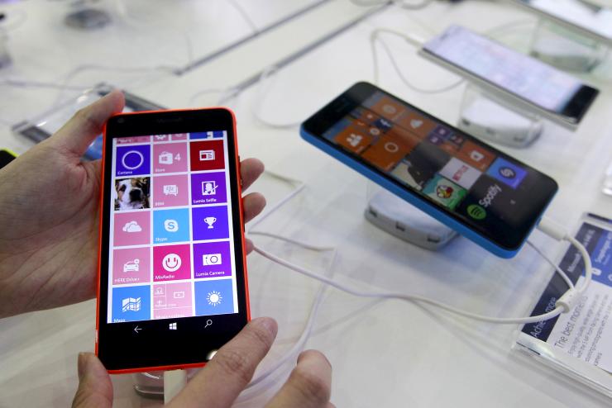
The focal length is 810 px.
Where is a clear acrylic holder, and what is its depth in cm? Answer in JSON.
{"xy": [404, 220], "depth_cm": 46.2}
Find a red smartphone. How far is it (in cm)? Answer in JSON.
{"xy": [170, 239], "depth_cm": 41.0}
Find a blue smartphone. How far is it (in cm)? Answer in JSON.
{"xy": [434, 167], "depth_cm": 45.3}
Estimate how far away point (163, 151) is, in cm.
43.1
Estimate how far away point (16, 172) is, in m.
0.422
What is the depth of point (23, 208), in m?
0.420
